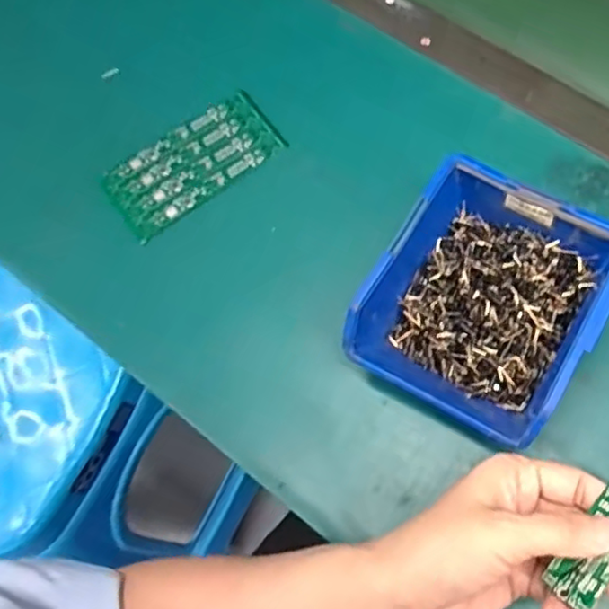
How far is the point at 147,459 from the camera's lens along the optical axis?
1.322 meters

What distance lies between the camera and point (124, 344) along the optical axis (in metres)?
0.450

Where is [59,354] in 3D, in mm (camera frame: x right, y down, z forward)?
(-246, 52, 761)

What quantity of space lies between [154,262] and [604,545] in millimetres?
332

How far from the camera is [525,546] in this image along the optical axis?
0.827 feet

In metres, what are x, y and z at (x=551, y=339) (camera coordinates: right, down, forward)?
(0.142, 0.020, 0.334)

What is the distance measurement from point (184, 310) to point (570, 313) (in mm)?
261

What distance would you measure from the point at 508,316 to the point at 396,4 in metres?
0.289

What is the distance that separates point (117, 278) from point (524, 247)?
0.884 feet

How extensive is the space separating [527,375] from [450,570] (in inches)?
4.89

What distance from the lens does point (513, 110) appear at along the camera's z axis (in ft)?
1.418

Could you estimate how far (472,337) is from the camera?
0.344 meters

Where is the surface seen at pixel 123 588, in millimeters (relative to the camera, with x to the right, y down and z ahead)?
(-82, 141, 348)

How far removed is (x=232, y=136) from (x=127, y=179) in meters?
0.077

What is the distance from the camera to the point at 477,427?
1.043 ft

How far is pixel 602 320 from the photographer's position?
0.979 ft

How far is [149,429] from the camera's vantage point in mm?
786

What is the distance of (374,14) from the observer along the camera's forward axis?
48.8cm
